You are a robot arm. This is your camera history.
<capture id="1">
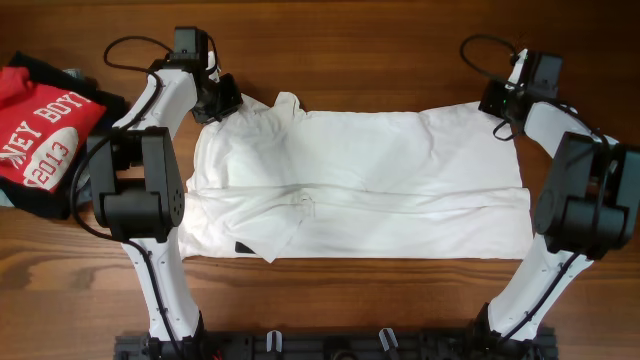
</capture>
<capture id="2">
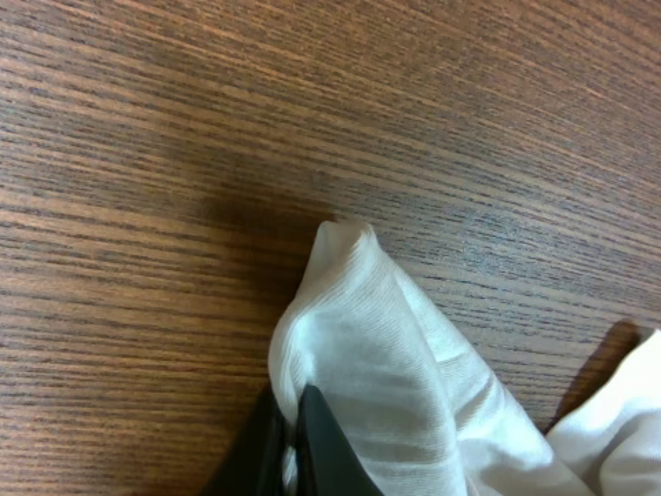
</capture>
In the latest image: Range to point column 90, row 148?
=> roughly 0.075m
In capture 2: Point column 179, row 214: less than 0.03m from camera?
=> nope
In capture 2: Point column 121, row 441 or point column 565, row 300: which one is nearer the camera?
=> point column 121, row 441
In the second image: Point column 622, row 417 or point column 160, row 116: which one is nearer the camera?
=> point column 160, row 116
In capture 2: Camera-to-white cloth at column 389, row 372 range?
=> roughly 0.101m
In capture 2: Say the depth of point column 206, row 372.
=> roughly 0.092m
